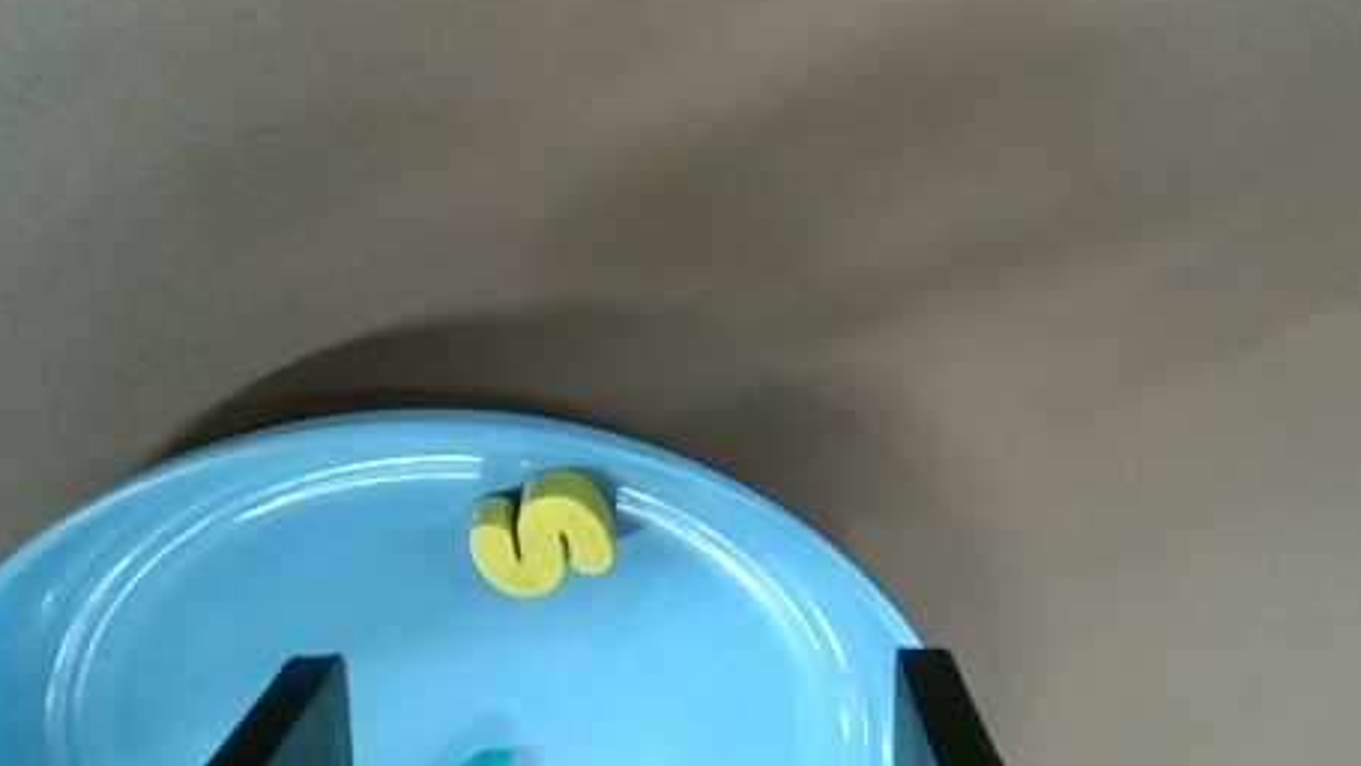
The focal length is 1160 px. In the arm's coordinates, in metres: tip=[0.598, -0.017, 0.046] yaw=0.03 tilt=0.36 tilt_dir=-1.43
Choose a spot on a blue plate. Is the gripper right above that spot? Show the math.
Blue plate: pixel (692, 698)
Going straight down, the gripper lands at: (626, 497)
Offset right in the image ≈ 0.010 m
Offset up in the image ≈ -0.051 m
Image right, in the arm's axes = (cos(yaw), sin(yaw)) = (cos(0.03), sin(0.03)) = (1.000, 0.030)
Image up, in the arm's axes = (-sin(yaw), cos(yaw)) = (-0.030, 1.000)
Move = offset right × image right + offset up × image up = 0.010 × (1.000, 0.030) + (-0.051) × (-0.030, 1.000) = (0.012, -0.051) m
Goal = tip + move = (0.598, -0.017) + (0.012, -0.051) = (0.610, -0.068) m
Length of the move = √(0.012² + (-0.051)²) = 0.052 m
Lined up (within 0.02 m)? 0.052 ≥ 0.02, so no
